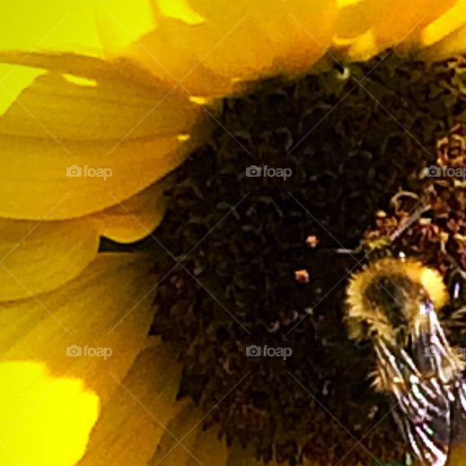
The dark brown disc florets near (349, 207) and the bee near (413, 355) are 1.3 centimetres apart.
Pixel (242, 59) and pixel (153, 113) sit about 0.7 centimetres from each other.
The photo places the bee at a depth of 18.7 centimetres.
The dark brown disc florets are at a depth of 18.2 centimetres.
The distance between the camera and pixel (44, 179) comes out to 16.5 centimetres.
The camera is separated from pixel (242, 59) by 16.8 centimetres.
